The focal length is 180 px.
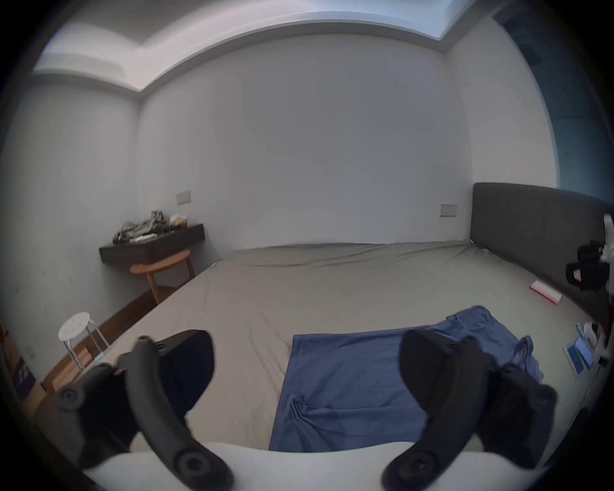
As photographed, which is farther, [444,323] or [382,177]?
[382,177]

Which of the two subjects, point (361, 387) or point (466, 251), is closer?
point (361, 387)

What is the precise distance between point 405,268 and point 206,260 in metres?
1.546

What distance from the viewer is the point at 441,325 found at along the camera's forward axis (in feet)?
1.343

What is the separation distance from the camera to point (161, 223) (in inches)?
48.93

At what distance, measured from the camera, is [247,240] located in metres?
1.378

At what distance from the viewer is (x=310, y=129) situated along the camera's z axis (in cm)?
109.9

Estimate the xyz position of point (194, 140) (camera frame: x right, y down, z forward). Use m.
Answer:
(-0.945, -0.894, 1.165)

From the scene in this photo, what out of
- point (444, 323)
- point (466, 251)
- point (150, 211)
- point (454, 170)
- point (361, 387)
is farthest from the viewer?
point (150, 211)

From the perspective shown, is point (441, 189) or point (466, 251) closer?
point (466, 251)

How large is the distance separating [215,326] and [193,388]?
57.4 centimetres

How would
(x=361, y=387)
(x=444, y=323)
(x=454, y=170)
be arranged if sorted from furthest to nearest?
(x=454, y=170) > (x=444, y=323) > (x=361, y=387)

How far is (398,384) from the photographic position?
0.290 metres

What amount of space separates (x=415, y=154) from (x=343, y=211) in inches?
27.62

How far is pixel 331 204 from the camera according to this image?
1.237m

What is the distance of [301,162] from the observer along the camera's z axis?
1.174 meters

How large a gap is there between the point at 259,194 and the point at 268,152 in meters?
0.316

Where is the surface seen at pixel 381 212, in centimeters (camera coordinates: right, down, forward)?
(53.5, -24.1, 121.8)

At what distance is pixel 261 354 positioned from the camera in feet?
1.391

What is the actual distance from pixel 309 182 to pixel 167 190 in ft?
4.326

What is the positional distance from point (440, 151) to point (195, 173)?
77.70 inches

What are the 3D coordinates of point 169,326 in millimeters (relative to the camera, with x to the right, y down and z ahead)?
(-510, 296, 499)

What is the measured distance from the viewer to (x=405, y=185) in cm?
114.3
